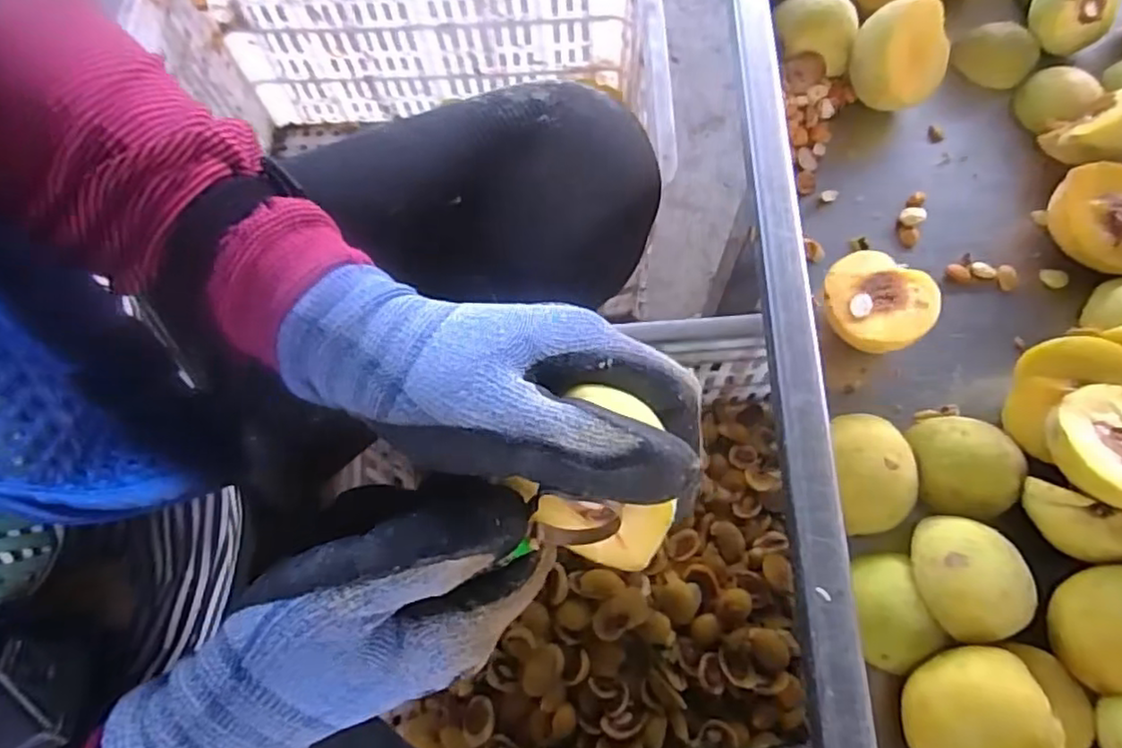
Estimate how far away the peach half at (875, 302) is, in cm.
37.6
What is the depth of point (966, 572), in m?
0.302
